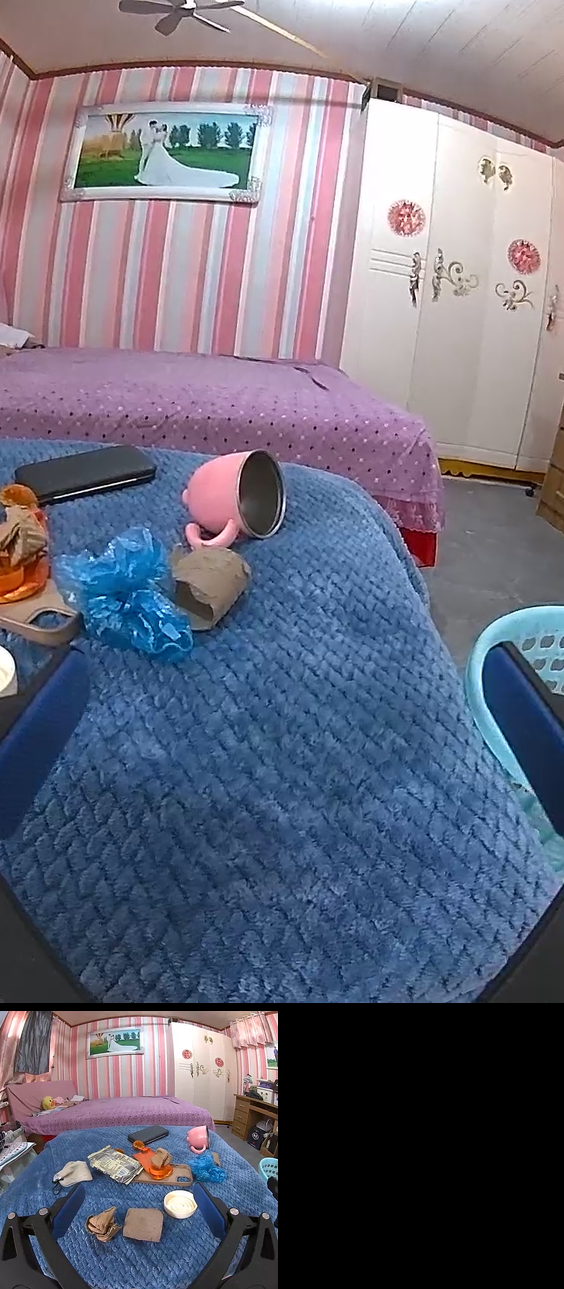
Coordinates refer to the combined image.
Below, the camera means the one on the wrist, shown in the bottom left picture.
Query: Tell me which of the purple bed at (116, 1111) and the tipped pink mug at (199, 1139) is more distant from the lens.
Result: the purple bed
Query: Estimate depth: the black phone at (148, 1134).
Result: approximately 48.8 cm
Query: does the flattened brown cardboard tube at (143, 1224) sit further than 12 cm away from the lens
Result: yes
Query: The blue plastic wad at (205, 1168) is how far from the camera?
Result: approximately 25.9 cm
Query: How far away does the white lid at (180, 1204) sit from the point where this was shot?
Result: approximately 21.3 cm
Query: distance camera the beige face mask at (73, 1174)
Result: approximately 28.2 cm
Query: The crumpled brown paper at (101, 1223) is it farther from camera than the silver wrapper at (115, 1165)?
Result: no
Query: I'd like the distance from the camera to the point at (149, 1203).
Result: approximately 23.1 cm
